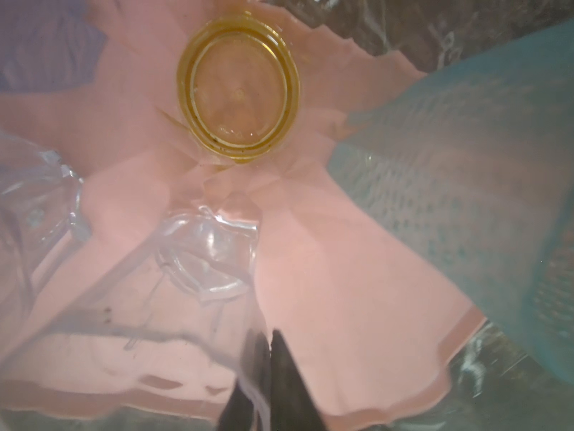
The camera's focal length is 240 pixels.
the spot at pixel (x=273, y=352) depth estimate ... 8 cm
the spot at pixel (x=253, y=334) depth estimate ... 17 cm
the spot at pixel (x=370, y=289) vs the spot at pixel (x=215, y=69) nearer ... the spot at pixel (x=215, y=69)
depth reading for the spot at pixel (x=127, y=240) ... 14 cm
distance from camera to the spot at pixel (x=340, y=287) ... 18 cm
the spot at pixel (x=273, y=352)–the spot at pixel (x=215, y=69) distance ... 12 cm
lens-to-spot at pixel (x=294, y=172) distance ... 15 cm
